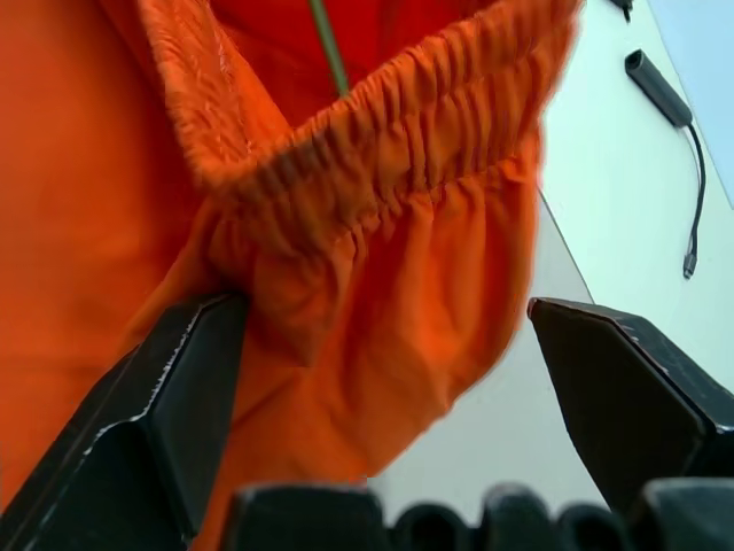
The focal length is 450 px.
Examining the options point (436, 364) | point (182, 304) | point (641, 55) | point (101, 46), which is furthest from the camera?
point (641, 55)

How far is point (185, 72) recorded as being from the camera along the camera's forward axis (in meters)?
0.09

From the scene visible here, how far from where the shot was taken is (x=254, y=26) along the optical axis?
0.15 metres

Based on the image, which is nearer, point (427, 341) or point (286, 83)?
point (427, 341)

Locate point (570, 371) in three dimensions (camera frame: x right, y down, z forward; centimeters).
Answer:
(4.2, 2.0, 9.1)

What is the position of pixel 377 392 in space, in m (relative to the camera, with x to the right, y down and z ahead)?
(0.004, 0.028, 0.107)

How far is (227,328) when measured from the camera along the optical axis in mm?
85

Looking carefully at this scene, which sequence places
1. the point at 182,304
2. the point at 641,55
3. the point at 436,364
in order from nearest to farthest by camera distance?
the point at 182,304
the point at 436,364
the point at 641,55

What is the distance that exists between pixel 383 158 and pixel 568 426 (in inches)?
2.59

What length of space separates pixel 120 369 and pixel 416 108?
6.3 centimetres

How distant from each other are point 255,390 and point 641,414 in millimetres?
77

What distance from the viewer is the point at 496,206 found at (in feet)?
0.33

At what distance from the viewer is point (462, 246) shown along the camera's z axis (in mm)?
102

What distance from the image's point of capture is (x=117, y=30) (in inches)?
5.81

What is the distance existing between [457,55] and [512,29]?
0.037ft

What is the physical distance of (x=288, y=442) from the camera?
0.11 m

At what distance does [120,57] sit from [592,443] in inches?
6.82

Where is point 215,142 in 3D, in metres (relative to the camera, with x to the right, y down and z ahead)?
(-0.027, -0.024, 0.084)

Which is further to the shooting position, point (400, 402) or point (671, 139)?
point (671, 139)

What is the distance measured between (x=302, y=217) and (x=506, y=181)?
48mm

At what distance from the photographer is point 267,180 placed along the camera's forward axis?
0.07m

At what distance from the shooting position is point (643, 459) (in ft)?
0.23

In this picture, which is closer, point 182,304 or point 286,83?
point 182,304
